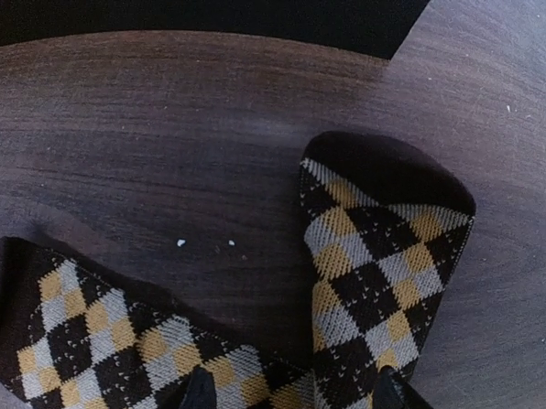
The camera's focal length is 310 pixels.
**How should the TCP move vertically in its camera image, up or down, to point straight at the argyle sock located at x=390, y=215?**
up

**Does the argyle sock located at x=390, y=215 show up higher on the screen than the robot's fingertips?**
yes

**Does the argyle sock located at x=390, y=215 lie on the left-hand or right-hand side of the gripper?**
right

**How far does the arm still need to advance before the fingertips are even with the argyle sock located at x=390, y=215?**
5.9 centimeters

